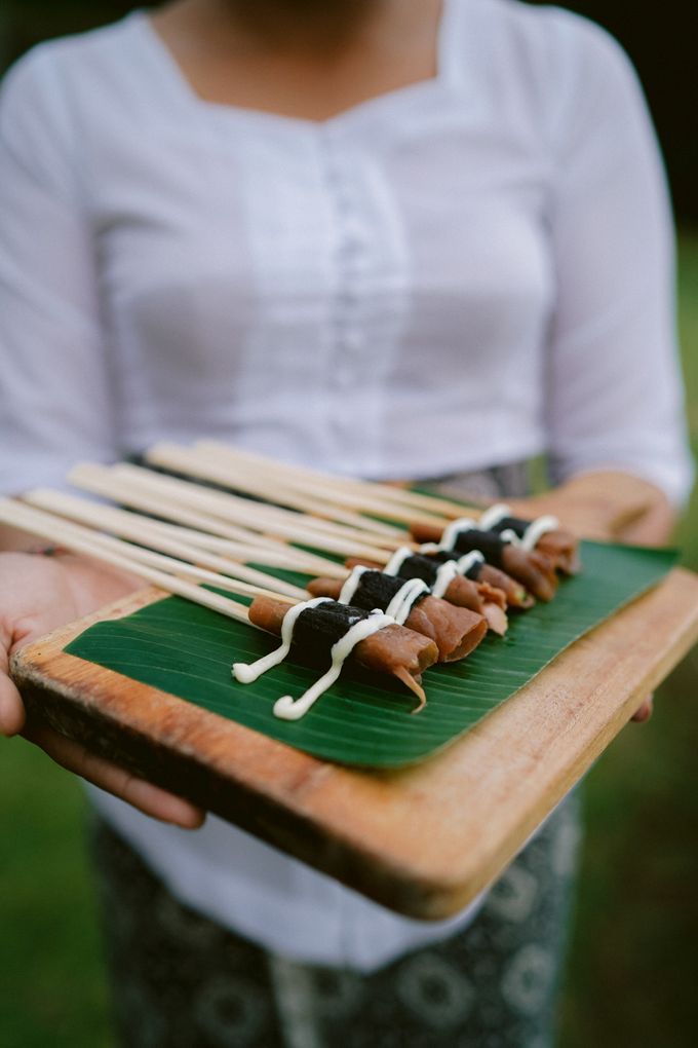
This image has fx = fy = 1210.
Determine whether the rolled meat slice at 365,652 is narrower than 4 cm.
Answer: Yes
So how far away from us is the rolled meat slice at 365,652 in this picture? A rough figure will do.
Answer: 50 cm
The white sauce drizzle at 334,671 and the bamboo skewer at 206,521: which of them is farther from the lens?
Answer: The bamboo skewer
